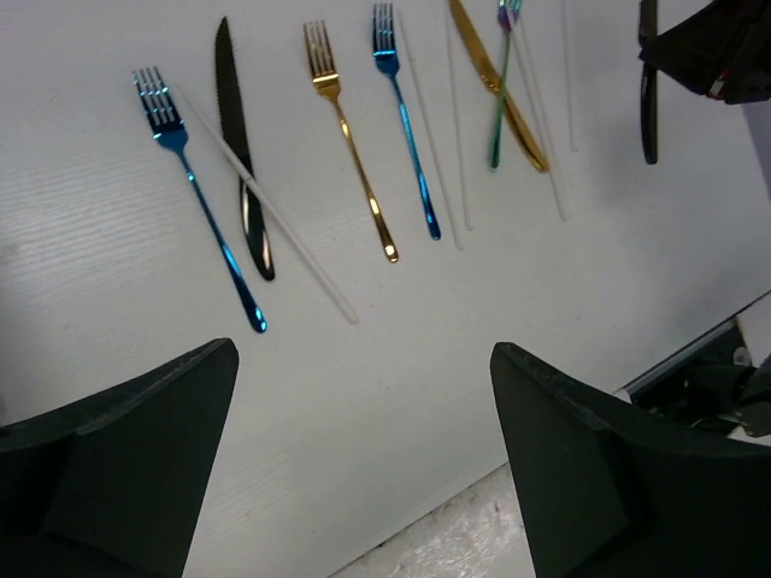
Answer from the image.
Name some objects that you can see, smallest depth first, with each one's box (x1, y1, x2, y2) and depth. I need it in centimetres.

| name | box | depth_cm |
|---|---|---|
| blue fork | [133, 66, 267, 334] | 35.5 |
| gold fork | [304, 20, 399, 263] | 40.4 |
| blue fork | [372, 2, 441, 240] | 42.4 |
| white chopstick | [510, 13, 572, 222] | 48.6 |

